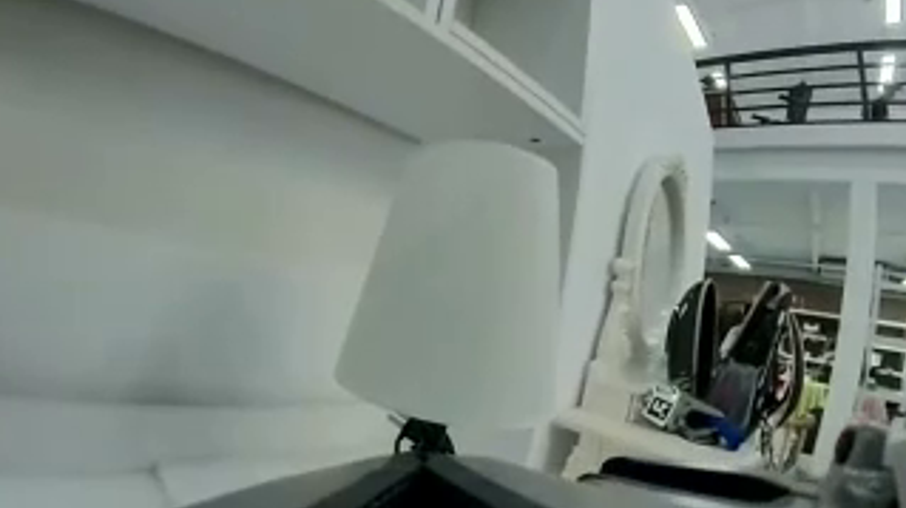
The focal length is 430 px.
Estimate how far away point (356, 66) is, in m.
0.473
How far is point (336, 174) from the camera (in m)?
0.619
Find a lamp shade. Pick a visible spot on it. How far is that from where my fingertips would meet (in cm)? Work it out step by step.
Where the fingertips would meet: at (449, 433), depth ≈ 11.0 cm
Lamp shade: at (455, 276), depth ≈ 25.8 cm
Ahead = object depth − fingertip depth = 25.8 − 11.0 = 14.8 cm
Right of the fingertips ≈ 1.4 cm
Down from the fingertips ≈ -2.9 cm
Distance = √(ahead² + right² + down²) = √(14.8² + 1.4² + (-2.9)²) = 15.1 cm
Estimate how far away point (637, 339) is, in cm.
126.2
